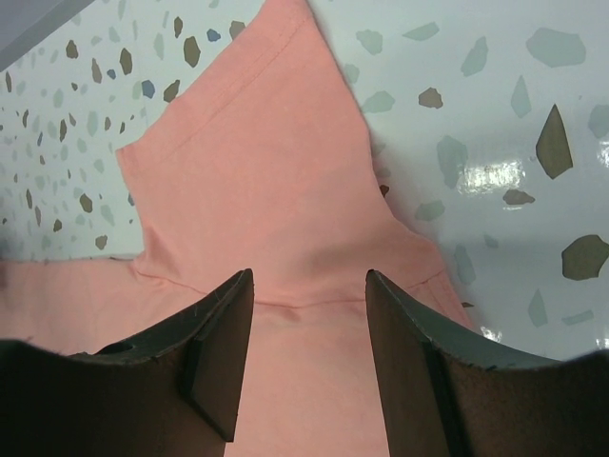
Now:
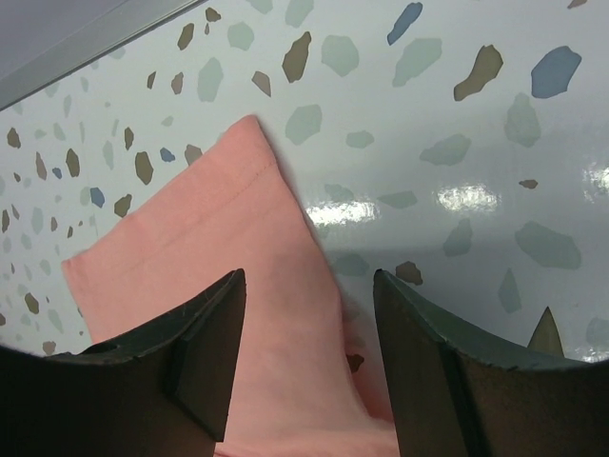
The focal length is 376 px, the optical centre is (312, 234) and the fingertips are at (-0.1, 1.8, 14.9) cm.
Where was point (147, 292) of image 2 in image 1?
[192, 166]
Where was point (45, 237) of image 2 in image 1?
[99, 137]
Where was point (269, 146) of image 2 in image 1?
[307, 3]
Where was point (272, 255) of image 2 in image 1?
[308, 105]
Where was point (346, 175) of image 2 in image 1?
[375, 19]
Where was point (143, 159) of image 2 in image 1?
[191, 44]
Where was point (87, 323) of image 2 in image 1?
[137, 208]
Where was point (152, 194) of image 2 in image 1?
[199, 74]
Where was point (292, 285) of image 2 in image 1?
[325, 130]
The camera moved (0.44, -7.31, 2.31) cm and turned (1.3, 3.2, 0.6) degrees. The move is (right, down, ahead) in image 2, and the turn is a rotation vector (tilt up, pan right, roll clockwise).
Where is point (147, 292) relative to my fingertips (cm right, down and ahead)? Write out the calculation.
Same point in image 1: (192, 166)
Lens distortion: small
Corrected for the turn = (192, 166) rotated by (-1.3, -3.2, -0.6) degrees = (168, 175)
Shift in y = 175 - 292 = -117 px
Pixels from centre = 175 - 234 = -59 px
Depth = (focal length × move down - pixels from centre × move ahead) / shift = (376 × (-7.31) - (-59) × 2.31) / (-117) = (-2748.56 - (-136.29)) / (-117) = -2612.27 / (-117) = 22.3 cm
Right of the camera = (x - centre x) × depth / focal length = (147 - 312) × 22.3 / 376 = -9.8 cm
Down from the camera = (y - centre y) × depth / focal length = (292 - 234) × 22.3 / 376 = 3.4 cm
Offset = (right, down, depth) - fingertips = (-9.8, 3.4, 22.3) - (-0.1, 1.8, 14.9) = (-9.7, 1.6, 7.4) cm
If I closed now, would that point be between the fingertips? no
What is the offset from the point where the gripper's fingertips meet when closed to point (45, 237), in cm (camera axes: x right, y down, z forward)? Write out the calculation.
Same point in image 1: (99, 137)
Lens distortion: small
Corrected for the turn = (99, 137) rotated by (-1.3, -3.2, -0.6) degrees = (71, 145)
Shift in y = 145 - 237 = -92 px
Pixels from centre = 145 - 234 = -89 px
Depth = (focal length × move down - pixels from centre × move ahead) / shift = (376 × (-7.31) - (-89) × 2.31) / (-92) = (-2748.56 - (-205.59)) / (-92) = -2542.97 / (-92) = 27.6 cm
Right of the camera ≈ -19.9 cm
Down from the camera ≈ 0.2 cm
Offset = (right, down, depth) - fingertips = (-19.9, 0.2, 27.6) - (-0.1, 1.8, 14.9) = (-19.8, -1.6, 12.7) cm
If I closed now, would that point be between the fingertips? no
